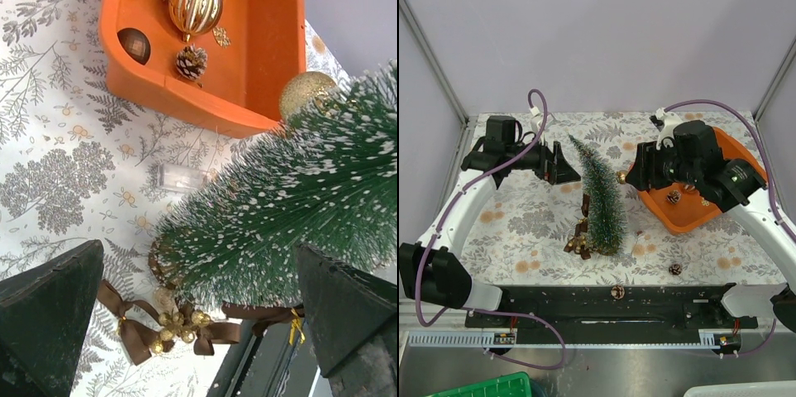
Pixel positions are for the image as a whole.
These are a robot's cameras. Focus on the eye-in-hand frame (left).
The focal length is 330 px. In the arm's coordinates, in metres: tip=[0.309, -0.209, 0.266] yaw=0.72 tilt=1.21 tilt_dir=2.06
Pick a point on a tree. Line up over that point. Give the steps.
Tree: at (336, 195)
Where the gripper would land: (79, 278)
Gap right in the picture ≈ 0.041 m
Gap up in the picture ≈ 0.021 m
Picture right, in the arm's axes = (cos(yaw), sin(yaw)) = (cos(0.72), sin(0.72)) = (0.752, 0.659)
Picture up, in the arm's axes = (-sin(yaw), cos(yaw)) = (-0.659, 0.752)
Move = gap right * picture right + gap up * picture up = 0.041 * (0.752, 0.659) + 0.021 * (-0.659, 0.752) = (0.017, 0.043) m
Target = tip + move = (0.309, -0.209) + (0.017, 0.043) = (0.326, -0.166) m
Length of the move = sqrt(0.017^2 + 0.043^2) = 0.046 m
Already lined up (within 0.02 m)? 0.046 >= 0.02, so no
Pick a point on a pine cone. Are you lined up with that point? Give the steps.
Pine cone: at (191, 61)
Where the gripper would land: (79, 278)
Gap right in the picture ≈ 0.103 m
Gap up in the picture ≈ 0.289 m
Picture right, in the arm's axes = (cos(yaw), sin(yaw)) = (cos(0.72), sin(0.72)) = (0.752, 0.659)
Picture up, in the arm's axes = (-sin(yaw), cos(yaw)) = (-0.659, 0.752)
Move = gap right * picture right + gap up * picture up = 0.103 * (0.752, 0.659) + 0.289 * (-0.659, 0.752) = (-0.113, 0.285) m
Target = tip + move = (0.309, -0.209) + (-0.113, 0.285) = (0.196, 0.076) m
Length of the move = sqrt((-0.113)^2 + 0.285^2) = 0.307 m
Lined up (within 0.02 m)? 0.307 >= 0.02, so no
